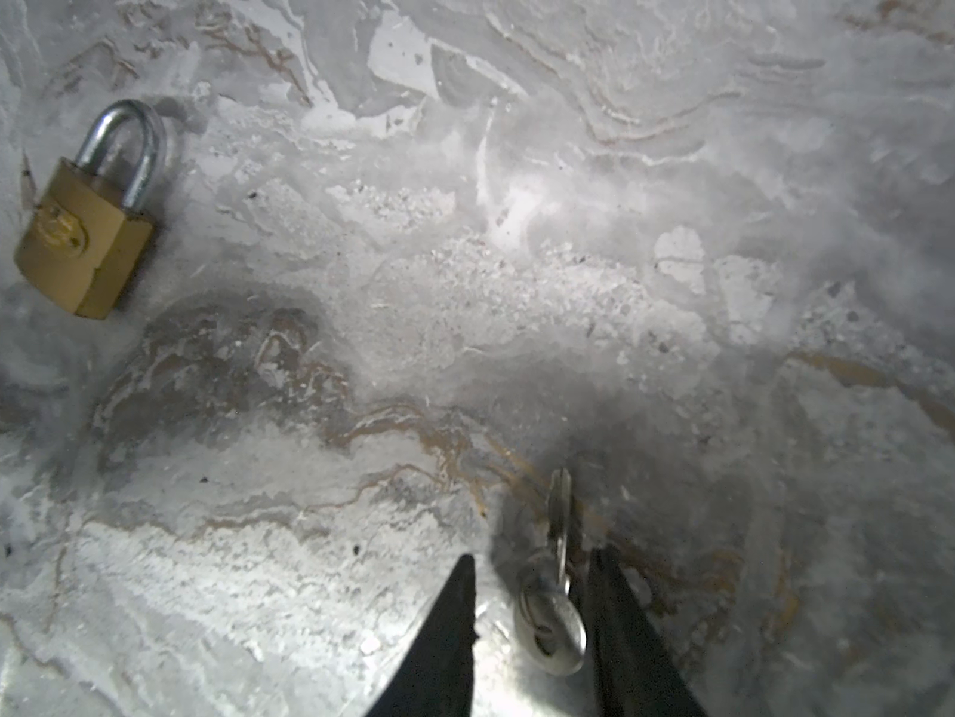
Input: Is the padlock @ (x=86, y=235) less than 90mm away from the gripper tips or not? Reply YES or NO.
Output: NO.
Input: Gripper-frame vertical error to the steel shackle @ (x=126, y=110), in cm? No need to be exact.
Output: Up: 9cm.
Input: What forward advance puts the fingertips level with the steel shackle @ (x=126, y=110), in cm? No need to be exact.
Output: 11cm.
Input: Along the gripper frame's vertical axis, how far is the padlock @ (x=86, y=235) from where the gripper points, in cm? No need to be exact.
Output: Up: 6cm.
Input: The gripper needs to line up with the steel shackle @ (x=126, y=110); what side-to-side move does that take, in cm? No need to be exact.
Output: Left: 15cm.
